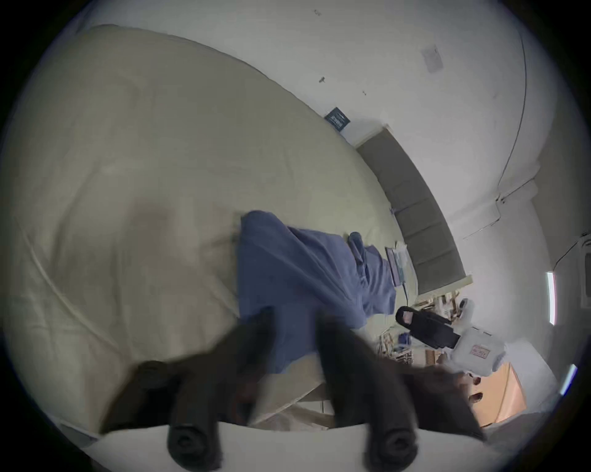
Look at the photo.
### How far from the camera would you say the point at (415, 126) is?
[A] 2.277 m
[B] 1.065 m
[B]

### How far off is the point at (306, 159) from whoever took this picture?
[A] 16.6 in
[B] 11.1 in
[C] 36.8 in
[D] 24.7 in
[A]

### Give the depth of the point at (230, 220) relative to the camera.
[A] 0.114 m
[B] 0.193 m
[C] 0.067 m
[B]

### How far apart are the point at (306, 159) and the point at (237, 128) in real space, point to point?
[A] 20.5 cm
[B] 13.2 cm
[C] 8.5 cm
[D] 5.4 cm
[A]

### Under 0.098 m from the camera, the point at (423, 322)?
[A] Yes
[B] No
[B]

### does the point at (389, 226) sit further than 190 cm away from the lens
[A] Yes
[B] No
[B]

